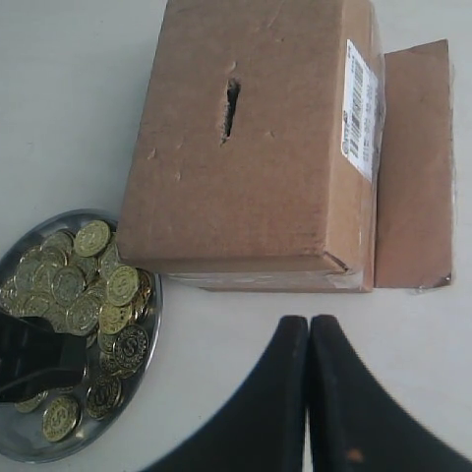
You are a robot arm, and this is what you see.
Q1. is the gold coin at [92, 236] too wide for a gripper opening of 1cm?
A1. yes

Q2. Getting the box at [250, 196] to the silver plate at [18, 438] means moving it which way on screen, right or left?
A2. left

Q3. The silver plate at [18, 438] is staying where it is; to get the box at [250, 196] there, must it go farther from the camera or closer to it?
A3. farther

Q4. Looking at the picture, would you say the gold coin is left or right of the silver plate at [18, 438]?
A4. right

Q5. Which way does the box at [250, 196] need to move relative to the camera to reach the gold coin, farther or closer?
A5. farther

